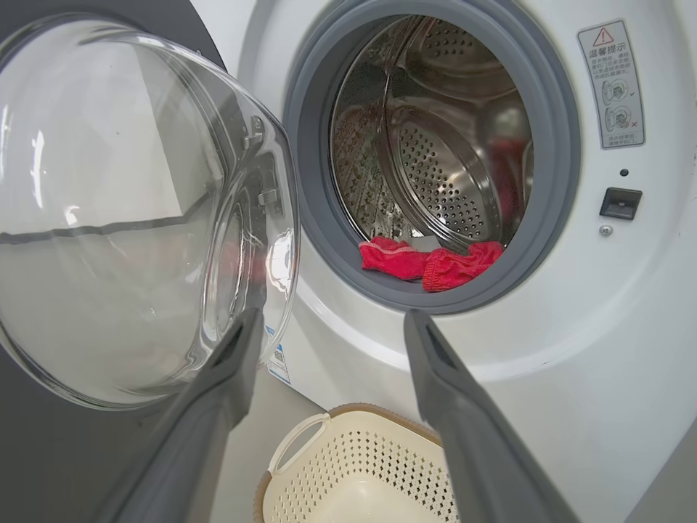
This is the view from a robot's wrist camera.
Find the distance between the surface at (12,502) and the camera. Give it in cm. approx. 16.4 cm
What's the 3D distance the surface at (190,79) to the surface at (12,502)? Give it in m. approx. 0.279 m
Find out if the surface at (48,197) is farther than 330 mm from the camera no
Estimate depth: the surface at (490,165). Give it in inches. approx. 25.6 in
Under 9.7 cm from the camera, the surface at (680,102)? no
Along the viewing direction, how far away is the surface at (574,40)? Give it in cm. approx. 24.2 cm
